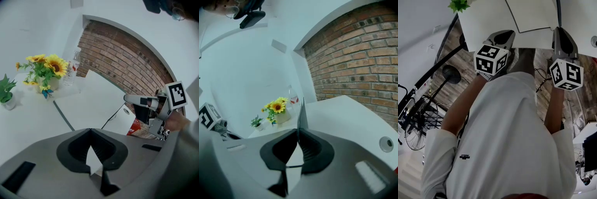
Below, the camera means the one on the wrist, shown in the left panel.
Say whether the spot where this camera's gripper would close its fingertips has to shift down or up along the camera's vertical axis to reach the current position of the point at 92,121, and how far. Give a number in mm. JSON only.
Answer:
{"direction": "down", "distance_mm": 35}

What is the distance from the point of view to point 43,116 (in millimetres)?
138

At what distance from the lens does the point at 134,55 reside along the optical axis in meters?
0.550

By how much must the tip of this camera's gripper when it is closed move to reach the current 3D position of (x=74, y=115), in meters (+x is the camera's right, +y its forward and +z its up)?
(-0.088, 0.099, -0.007)

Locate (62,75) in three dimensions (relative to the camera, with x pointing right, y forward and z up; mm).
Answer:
(-143, 189, 96)

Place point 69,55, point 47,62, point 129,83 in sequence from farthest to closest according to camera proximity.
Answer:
point 129,83
point 69,55
point 47,62

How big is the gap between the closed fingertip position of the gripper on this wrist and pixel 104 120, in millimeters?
163

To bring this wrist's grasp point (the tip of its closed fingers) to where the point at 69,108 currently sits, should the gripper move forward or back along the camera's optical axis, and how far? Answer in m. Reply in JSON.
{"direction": "forward", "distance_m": 0.108}

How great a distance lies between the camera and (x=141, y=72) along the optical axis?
636 millimetres

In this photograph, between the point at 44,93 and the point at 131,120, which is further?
the point at 131,120

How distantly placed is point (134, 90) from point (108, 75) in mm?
418

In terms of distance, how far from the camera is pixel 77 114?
0.711 ft

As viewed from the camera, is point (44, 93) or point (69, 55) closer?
point (44, 93)

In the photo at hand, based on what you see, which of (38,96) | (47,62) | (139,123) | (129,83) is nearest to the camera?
(47,62)

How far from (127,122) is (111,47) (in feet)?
2.502

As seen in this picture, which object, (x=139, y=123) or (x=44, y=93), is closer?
(x=44, y=93)

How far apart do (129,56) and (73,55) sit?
65.8 cm

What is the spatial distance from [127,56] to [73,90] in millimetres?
709

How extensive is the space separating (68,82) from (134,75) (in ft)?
2.494

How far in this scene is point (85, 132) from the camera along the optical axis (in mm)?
81

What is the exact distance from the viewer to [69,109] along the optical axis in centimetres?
21.3

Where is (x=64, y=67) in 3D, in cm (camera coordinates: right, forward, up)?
(-14.9, 20.4, 14.0)

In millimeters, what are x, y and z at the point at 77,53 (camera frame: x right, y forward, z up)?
(-102, 233, 231)

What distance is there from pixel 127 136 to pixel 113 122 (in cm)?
24.1

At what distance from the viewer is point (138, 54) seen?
539mm

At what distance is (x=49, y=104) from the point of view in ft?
0.588

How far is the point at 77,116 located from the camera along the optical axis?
0.693ft
